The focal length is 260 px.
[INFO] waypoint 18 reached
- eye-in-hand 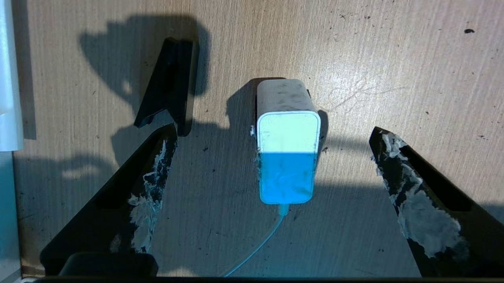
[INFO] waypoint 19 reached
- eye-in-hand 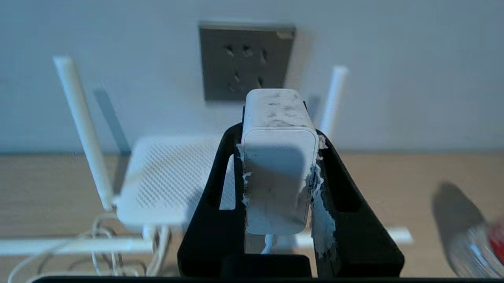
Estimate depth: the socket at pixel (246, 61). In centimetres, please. around 26.1 cm
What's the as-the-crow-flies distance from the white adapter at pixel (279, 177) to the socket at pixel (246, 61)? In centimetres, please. around 18.3 cm
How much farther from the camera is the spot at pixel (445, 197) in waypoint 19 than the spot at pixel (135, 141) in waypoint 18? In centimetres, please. 18.5 cm
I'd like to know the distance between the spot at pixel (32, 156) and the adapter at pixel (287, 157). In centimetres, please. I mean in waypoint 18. around 18.7 cm
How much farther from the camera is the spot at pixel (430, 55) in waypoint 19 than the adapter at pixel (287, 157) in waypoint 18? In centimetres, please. 16.5 cm
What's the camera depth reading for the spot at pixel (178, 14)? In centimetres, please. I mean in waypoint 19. around 22.6 cm
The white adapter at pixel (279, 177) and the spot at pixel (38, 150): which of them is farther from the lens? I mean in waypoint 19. the spot at pixel (38, 150)
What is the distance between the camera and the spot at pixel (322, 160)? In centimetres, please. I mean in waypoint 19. around 10.6 cm
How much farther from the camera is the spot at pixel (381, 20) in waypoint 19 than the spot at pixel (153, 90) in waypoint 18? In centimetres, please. 8.5 cm
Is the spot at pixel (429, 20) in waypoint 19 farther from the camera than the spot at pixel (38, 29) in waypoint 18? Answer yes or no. yes
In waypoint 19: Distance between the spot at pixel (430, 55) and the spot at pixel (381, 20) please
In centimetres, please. around 8.7 cm
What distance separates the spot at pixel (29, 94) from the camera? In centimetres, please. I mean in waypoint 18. around 17.2 cm
